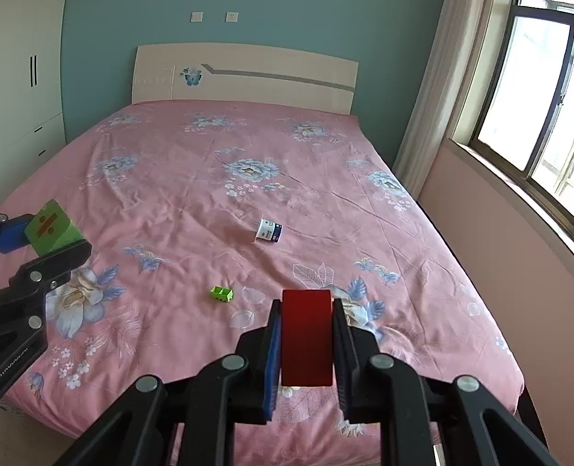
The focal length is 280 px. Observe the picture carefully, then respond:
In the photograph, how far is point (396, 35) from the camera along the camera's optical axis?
173.9 cm

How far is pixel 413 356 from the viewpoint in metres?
0.53

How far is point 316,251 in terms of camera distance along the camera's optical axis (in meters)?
0.77

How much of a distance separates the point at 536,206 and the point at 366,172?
0.96 meters

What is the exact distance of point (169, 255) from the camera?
2.219ft

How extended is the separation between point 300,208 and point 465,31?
1757 millimetres

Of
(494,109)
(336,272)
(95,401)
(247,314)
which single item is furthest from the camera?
(494,109)

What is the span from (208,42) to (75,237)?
2253mm

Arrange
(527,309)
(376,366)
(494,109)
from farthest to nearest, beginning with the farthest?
(494,109), (527,309), (376,366)

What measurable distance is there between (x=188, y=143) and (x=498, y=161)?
73.17 inches

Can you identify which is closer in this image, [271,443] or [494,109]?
[271,443]

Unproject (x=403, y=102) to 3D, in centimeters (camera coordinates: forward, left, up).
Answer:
(207.7, -97.1, 112.4)

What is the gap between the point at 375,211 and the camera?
989 mm

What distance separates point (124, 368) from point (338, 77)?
224.6cm

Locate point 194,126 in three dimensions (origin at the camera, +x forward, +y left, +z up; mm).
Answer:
(1496, 540, 614)

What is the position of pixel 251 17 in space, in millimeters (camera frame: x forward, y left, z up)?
(1670, 298, 1639)

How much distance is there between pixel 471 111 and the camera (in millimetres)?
1576

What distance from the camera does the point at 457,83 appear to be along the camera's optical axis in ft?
4.92

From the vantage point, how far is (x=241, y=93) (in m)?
1.98

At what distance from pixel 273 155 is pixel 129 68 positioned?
169.1 centimetres

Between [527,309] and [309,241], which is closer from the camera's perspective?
[309,241]

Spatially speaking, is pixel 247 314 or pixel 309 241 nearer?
pixel 247 314

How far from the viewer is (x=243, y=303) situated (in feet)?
1.96
